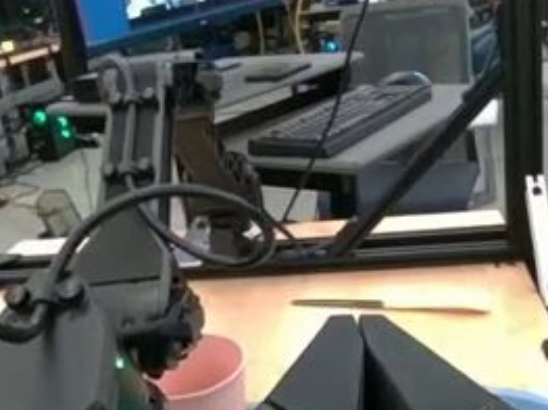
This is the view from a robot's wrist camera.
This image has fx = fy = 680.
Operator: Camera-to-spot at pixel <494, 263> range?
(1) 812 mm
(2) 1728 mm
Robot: (1)
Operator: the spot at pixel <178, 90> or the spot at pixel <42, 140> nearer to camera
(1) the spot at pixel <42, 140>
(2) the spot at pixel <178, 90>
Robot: (2)
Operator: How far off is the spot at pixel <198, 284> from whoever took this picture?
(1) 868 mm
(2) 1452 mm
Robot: (1)
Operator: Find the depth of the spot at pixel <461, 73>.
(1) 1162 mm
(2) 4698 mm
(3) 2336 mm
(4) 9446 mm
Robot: (3)
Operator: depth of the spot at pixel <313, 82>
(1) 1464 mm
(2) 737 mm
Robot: (1)
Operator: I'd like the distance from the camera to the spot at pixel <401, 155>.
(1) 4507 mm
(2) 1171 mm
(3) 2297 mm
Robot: (2)
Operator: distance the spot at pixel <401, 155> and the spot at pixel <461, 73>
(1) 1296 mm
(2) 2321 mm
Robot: (1)
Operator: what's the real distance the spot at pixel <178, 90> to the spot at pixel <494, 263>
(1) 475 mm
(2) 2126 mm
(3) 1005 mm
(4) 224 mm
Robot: (1)
